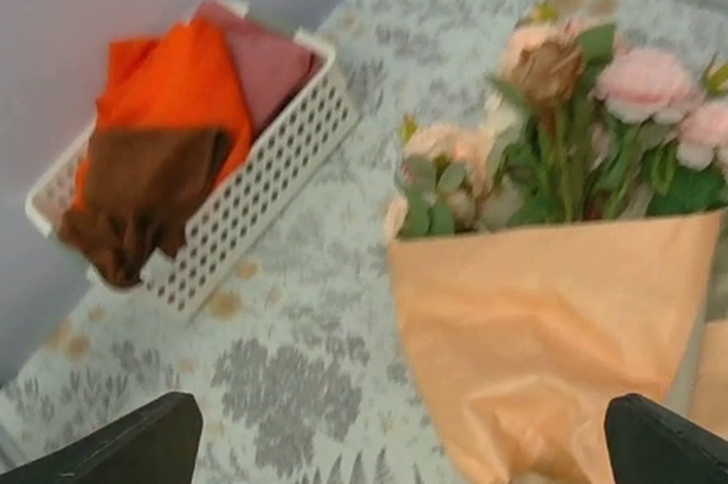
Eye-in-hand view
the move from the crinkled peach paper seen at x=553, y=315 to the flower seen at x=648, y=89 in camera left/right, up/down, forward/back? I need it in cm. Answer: right by 7.2, up by 15.9 and forward by 2.6
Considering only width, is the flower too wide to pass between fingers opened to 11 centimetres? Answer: Nope.
